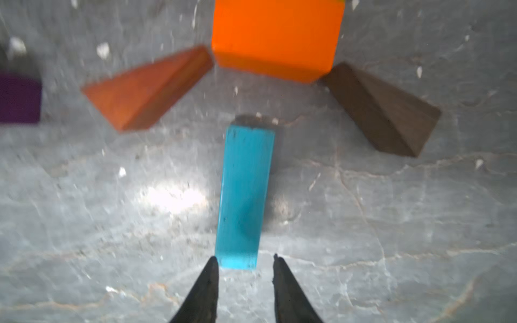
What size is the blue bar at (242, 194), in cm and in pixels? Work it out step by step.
Actual size ≈ 8.7 cm
Endpoints: (234, 268), (251, 128)
Apparent size = sqrt((251 - 234)^2 + (268 - 128)^2) = 141 px
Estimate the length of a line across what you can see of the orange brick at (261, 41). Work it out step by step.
Actual size ≈ 5.9 cm
Endpoints: (212, 41), (336, 41)
Apparent size = 336 - 212 = 124 px
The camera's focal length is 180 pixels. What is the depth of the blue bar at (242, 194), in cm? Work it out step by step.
Distance = focal length * actual size / apparent size = 180 * 8.7 / 141 = 11.1 cm
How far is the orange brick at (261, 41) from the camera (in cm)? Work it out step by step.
Distance = focal length * actual size / apparent size = 180 * 5.9 / 124 = 8.6 cm
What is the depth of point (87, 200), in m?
0.128
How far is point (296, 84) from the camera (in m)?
0.117
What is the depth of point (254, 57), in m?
0.087
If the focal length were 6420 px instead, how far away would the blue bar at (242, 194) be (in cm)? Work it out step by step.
Distance = focal length * actual size / apparent size = 6420 * 8.7 / 141 = 396.1 cm
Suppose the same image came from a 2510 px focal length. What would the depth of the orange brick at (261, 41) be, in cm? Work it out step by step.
Distance = focal length * actual size / apparent size = 2510 * 5.9 / 124 = 119.4 cm
